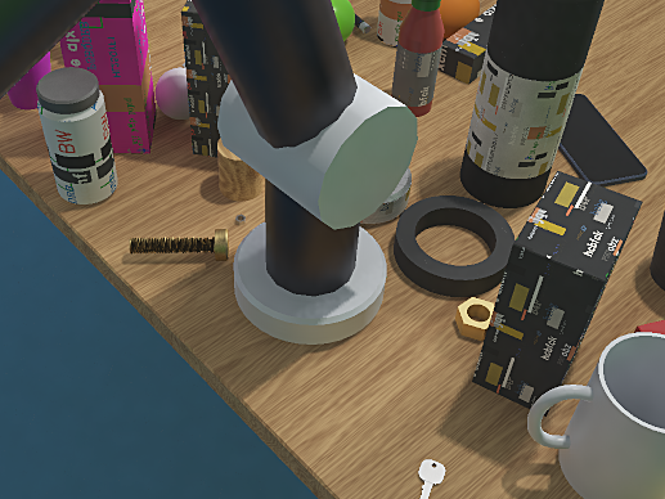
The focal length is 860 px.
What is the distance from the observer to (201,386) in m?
1.560

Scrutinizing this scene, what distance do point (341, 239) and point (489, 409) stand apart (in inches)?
7.29

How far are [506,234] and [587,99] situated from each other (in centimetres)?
26.9

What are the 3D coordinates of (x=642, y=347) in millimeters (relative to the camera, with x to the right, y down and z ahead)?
(225, 72, 647)

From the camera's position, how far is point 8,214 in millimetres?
1834

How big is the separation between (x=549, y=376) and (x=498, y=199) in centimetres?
24.6

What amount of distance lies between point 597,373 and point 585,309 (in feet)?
0.148

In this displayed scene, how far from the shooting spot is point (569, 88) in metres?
0.790

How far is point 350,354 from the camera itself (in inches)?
29.51

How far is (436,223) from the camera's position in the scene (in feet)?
2.822

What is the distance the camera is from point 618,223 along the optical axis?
634 mm

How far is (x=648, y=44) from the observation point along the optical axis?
110.4 centimetres

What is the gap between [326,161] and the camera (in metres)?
0.599

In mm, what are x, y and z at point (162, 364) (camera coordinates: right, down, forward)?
(-316, 214, 1587)
